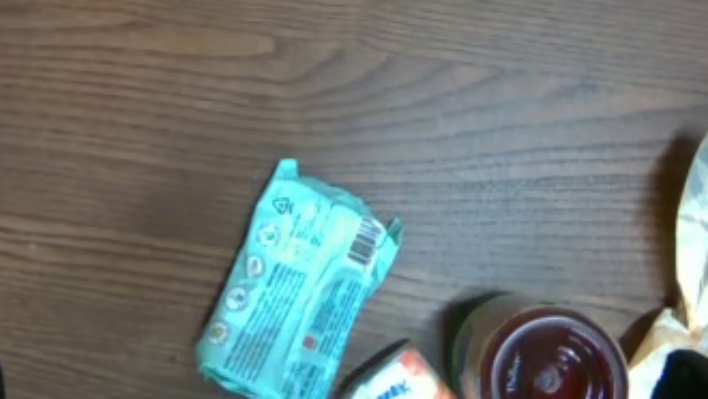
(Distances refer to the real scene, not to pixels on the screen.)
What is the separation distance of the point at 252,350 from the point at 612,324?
19.6 cm

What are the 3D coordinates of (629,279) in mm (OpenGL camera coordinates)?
(151, -43, -397)

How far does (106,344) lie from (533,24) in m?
0.301

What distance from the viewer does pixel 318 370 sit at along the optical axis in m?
0.359

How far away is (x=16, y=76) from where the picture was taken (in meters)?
0.389

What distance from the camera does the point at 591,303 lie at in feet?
1.296

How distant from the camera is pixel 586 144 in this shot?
1.315 feet

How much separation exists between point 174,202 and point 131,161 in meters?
0.034

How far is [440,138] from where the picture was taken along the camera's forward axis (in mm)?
398

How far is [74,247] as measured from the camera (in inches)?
15.14

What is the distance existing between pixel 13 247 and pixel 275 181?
15.2 centimetres

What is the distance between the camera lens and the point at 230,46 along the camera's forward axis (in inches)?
15.60

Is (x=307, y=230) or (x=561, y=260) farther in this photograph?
(x=561, y=260)

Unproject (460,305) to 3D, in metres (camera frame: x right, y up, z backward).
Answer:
(0.057, -0.057, -0.392)

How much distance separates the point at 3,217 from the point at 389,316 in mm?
222

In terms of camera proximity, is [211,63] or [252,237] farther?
[211,63]

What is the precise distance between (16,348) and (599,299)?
0.321 metres

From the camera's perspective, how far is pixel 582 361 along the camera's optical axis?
309mm

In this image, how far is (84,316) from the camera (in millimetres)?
382

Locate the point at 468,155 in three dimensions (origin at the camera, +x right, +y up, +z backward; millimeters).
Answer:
(64, 26, -397)
